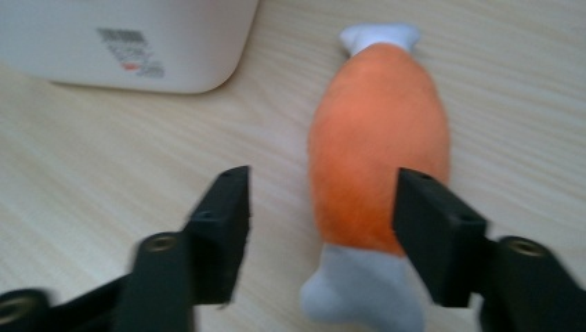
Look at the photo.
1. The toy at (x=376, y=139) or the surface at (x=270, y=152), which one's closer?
The toy at (x=376, y=139).
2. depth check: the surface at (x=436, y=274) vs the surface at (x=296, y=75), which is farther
The surface at (x=296, y=75).
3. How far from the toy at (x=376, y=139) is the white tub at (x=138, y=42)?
13.3 cm.
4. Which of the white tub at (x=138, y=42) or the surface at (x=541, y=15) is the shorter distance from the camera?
The white tub at (x=138, y=42).
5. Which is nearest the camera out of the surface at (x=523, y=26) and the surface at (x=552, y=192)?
The surface at (x=552, y=192).
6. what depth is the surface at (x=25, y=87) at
22.5 cm.
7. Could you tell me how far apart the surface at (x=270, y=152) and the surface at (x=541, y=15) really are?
23.6 cm.
